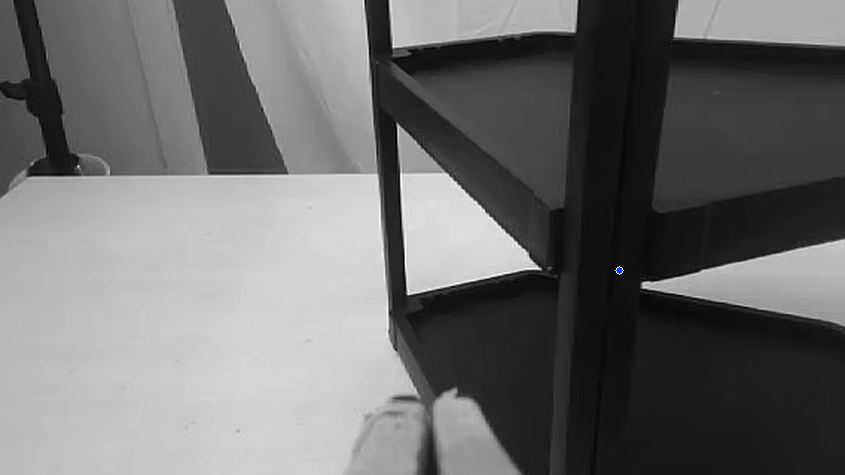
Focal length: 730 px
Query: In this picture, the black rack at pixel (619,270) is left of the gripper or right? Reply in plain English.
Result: right
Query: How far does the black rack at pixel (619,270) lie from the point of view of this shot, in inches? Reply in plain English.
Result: 8.1 in or so.
